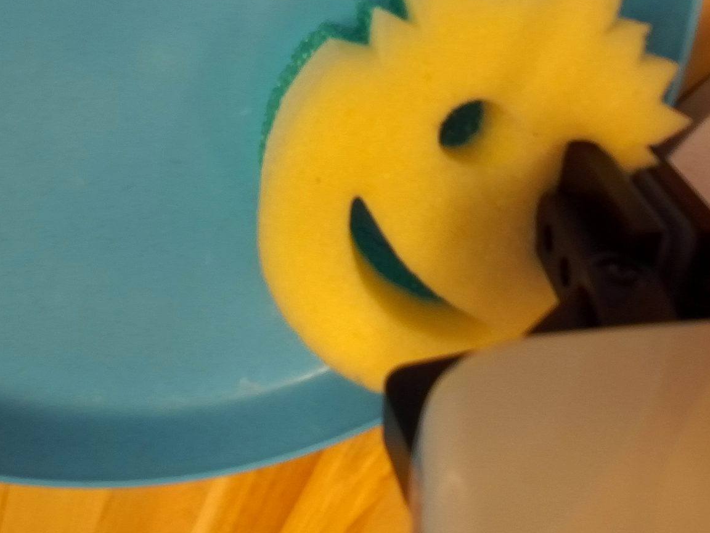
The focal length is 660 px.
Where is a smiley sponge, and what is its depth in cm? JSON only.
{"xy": [491, 68], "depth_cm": 13.6}
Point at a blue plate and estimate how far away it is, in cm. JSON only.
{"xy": [31, 29], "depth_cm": 14.5}
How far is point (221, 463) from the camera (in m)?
0.194
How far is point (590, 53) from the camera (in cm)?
13.6
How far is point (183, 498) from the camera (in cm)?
23.7
